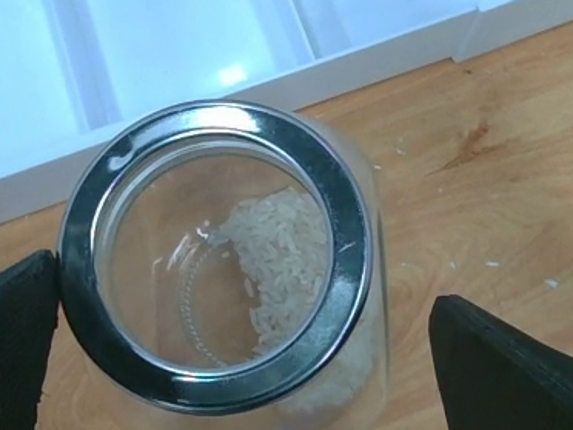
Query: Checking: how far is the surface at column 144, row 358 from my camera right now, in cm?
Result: I'd estimate 13.1 cm.
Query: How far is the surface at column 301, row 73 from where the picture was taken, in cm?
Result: Roughly 22.5 cm from the viewpoint.
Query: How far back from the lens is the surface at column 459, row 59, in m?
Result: About 0.255 m.
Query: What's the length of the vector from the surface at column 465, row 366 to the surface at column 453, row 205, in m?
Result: Close to 0.125 m.
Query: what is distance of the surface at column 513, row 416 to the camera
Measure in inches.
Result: Around 4.2 in.
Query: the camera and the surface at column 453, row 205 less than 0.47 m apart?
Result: yes
